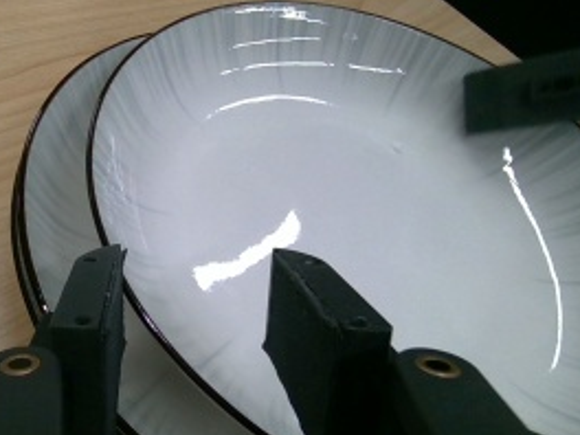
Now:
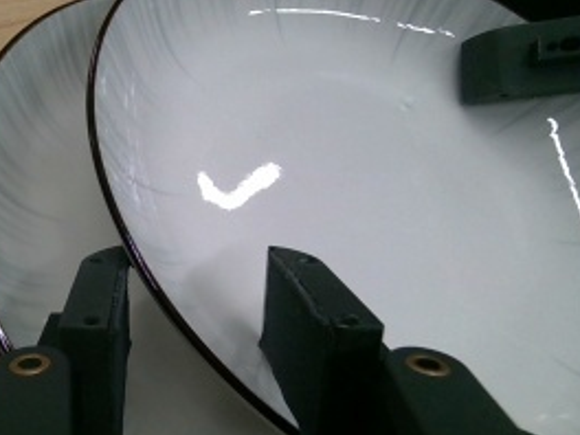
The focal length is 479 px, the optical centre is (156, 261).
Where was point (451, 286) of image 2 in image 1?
[460, 297]
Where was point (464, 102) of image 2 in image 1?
[468, 125]
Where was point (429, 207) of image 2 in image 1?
[437, 223]
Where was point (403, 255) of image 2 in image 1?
[413, 269]
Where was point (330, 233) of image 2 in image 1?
[344, 249]
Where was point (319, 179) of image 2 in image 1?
[333, 198]
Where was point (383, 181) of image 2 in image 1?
[393, 199]
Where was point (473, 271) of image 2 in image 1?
[481, 282]
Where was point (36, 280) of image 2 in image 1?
hidden
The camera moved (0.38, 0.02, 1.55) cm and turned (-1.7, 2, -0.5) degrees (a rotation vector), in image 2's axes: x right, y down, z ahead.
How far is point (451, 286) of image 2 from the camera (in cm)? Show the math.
In image 1: (460, 297)
Lens distortion: small
Corrected for the turn = (460, 297) rotated by (1.7, -2, 0.5) degrees = (436, 285)
Parallax in x = 436 - 451 = -15 px
Pixels from centre = 436 - 156 = 280 px
Depth = (focal length * move right - pixels from centre * move ahead) / parallax = (479 * 0.38 - 280 * 1.55) / (-15) = (182.02 - 434) / (-15) = -251.98 / (-15) = 16.8 cm
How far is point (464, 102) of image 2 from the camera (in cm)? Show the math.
In image 1: (468, 125)
Lens distortion: small
Corrected for the turn = (468, 125) rotated by (1.7, -2, 0.5) degrees = (448, 115)
Parallax in x = 448 - 464 = -16 px
Pixels from centre = 448 - 156 = 292 px
Depth = (focal length * move right - pixels from centre * move ahead) / parallax = (479 * 0.38 - 292 * 1.55) / (-16) = (182.02 - 452.6) / (-16) = -270.58 / (-16) = 16.9 cm
